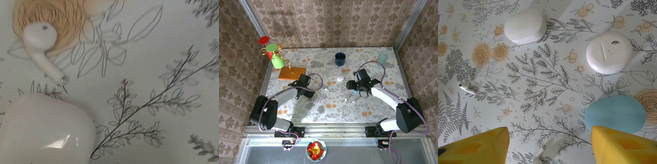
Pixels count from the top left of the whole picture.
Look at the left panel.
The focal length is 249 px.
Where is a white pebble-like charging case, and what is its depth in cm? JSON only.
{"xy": [41, 159], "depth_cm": 11.1}
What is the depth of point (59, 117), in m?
0.113
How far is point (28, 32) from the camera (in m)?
0.120
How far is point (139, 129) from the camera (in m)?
0.118
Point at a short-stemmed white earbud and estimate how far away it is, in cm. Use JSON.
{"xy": [39, 41], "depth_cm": 12.0}
